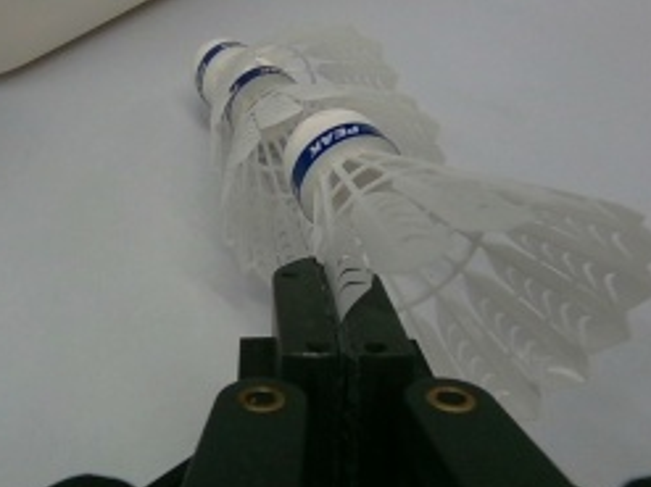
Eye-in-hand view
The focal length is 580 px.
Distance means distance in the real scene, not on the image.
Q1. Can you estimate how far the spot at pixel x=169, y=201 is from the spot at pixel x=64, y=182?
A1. Around 4.2 cm.

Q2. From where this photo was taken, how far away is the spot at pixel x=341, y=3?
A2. Depth: 27.1 cm.

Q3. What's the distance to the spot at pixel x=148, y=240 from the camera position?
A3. Maybe 18.6 cm.

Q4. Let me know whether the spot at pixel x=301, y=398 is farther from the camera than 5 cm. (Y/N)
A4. Y

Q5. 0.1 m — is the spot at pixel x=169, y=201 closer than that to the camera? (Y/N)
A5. N

